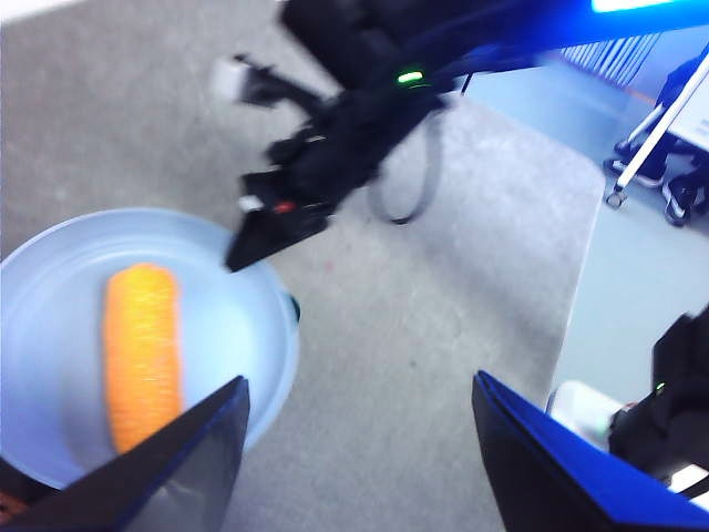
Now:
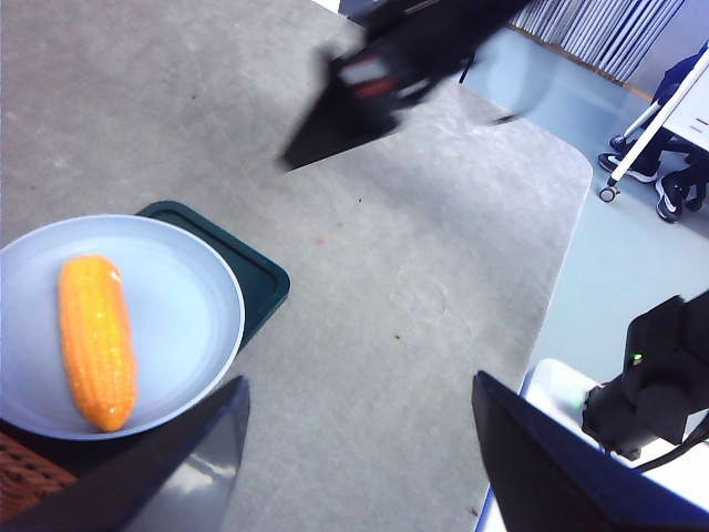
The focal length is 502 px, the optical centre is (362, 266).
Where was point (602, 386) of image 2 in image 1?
[627, 409]
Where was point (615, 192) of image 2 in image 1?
[622, 197]
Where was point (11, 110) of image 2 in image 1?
[10, 140]
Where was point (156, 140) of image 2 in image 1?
[159, 166]
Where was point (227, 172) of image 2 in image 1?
[232, 197]
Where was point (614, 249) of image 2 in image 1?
[623, 255]
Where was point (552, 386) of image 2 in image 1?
[576, 411]
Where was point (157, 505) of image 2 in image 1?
on the gripper
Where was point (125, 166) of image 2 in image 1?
[128, 195]
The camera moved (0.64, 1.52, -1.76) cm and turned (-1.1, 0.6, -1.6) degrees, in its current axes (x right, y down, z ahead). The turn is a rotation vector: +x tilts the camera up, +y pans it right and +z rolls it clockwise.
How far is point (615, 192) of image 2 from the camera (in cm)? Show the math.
Same point in image 1: (622, 197)
Lens distortion: small
Corrected for the turn = (622, 197) rotated by (1.1, -0.6, 1.6) degrees = (618, 195)
Parallax in x = 618 - 615 = 3 px, too small to triangulate
Estimated depth ~ 236.0 cm
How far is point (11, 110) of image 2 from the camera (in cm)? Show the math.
Same point in image 1: (10, 140)
Lens distortion: small
Corrected for the turn = (10, 140) rotated by (1.1, -0.6, 1.6) degrees = (4, 119)
Parallax in y = 119 - 110 = 9 px, too small to triangulate
Estimated depth ~ 53.9 cm
